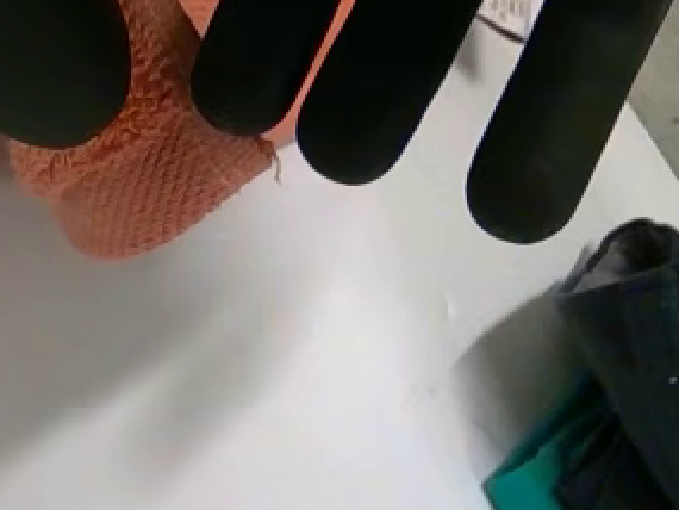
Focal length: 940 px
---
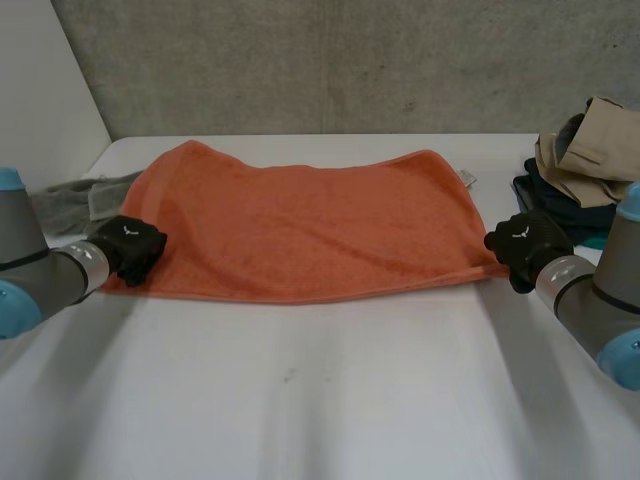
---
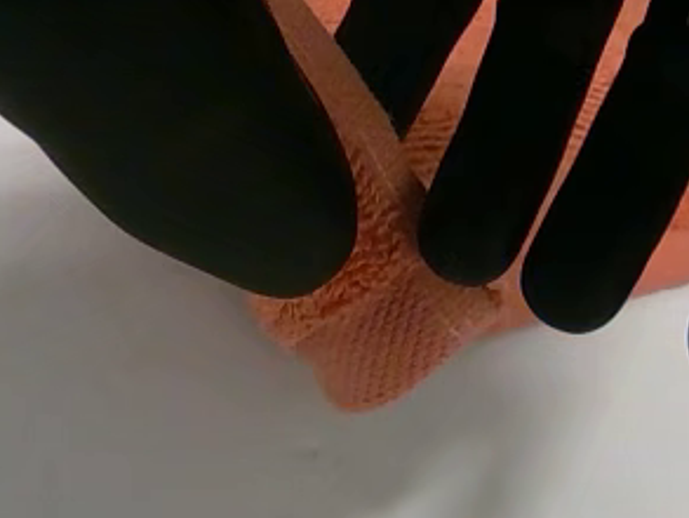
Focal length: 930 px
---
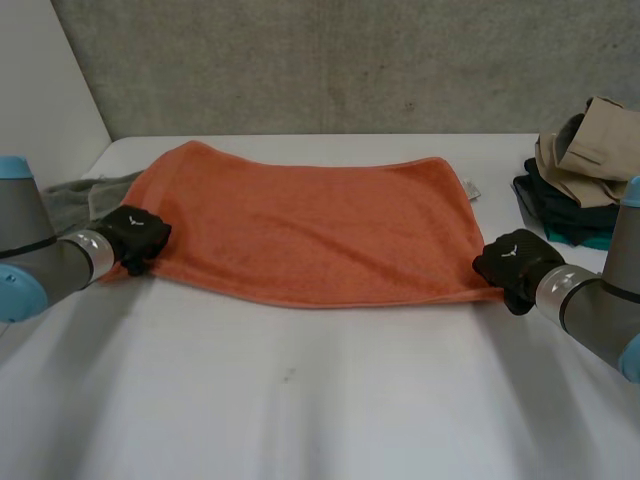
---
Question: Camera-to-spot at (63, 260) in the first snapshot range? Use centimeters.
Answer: Approximately 18.0 centimetres.

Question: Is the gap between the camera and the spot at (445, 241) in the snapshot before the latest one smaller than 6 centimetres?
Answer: Nope.

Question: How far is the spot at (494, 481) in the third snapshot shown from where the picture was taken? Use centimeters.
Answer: Approximately 18.2 centimetres.

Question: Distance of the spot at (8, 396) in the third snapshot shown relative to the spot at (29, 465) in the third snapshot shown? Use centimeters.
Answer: Approximately 1.1 centimetres.

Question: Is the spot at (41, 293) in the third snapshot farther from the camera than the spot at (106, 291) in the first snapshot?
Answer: Nope.

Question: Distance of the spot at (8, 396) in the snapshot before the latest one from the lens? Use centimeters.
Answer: Approximately 14.5 centimetres.

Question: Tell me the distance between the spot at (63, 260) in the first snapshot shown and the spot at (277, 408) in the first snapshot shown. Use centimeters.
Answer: Approximately 5.9 centimetres.

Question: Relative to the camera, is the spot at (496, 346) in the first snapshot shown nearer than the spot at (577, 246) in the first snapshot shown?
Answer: Yep.

